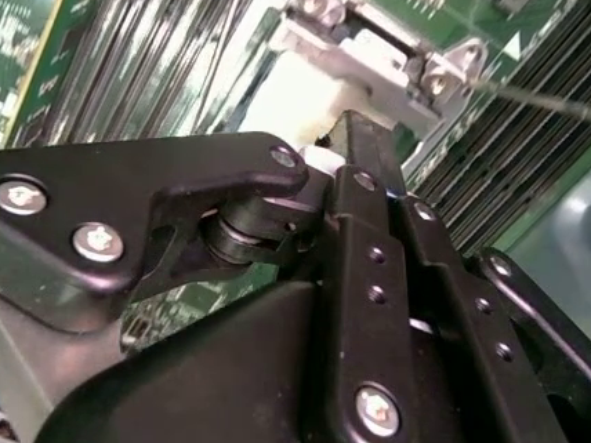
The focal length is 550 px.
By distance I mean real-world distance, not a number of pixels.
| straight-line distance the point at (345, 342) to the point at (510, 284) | 6.0 centimetres |
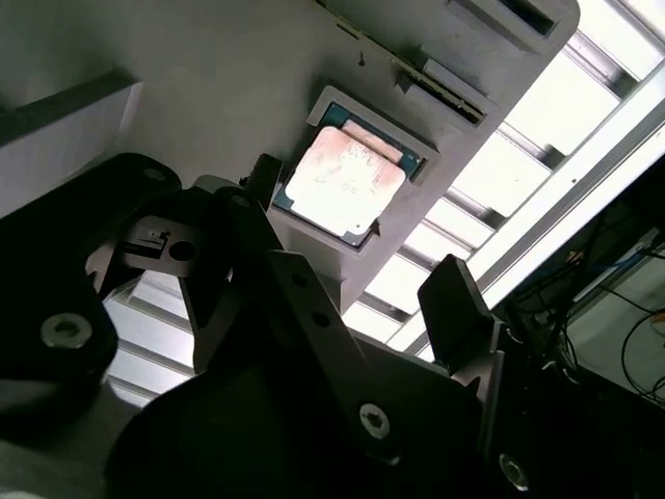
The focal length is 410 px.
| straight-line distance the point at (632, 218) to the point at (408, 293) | 116.8 centimetres |
